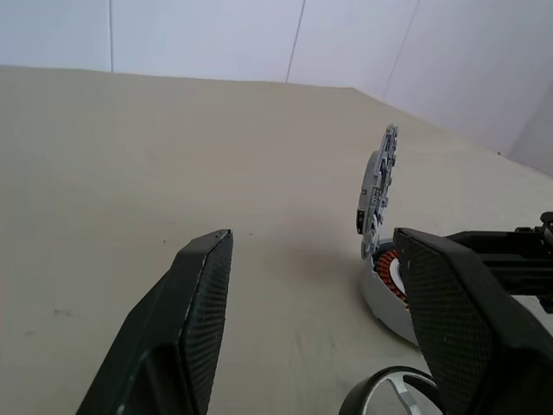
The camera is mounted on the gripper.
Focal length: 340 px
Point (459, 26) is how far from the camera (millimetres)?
approximately 882 mm
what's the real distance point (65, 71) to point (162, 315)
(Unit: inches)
approximately 23.0 in
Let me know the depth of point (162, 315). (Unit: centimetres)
approximately 6.3 cm
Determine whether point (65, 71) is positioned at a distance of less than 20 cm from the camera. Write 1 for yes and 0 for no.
0
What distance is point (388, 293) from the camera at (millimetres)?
approximately 212 mm
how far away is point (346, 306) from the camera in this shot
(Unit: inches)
approximately 9.0 in
